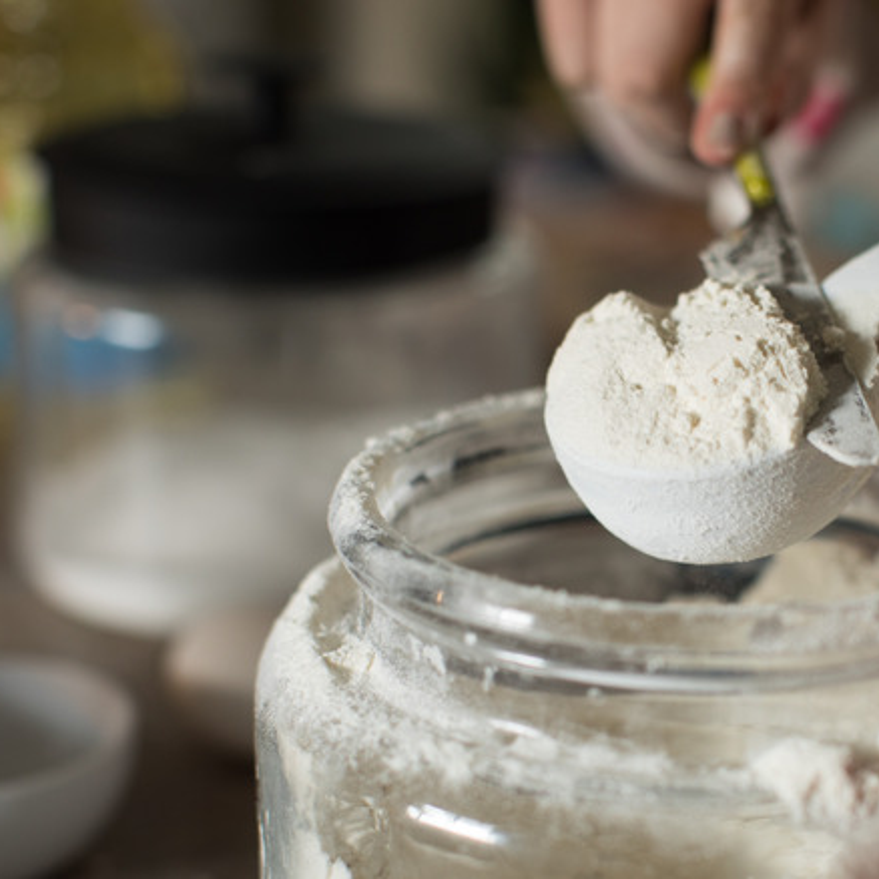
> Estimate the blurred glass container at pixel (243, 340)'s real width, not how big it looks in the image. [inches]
5.8 inches
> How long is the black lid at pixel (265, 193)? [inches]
5.6 inches
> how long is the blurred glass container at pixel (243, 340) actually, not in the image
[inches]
8.1 inches
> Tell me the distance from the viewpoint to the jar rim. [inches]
15.1 inches
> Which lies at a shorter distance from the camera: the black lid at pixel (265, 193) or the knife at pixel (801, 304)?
the knife
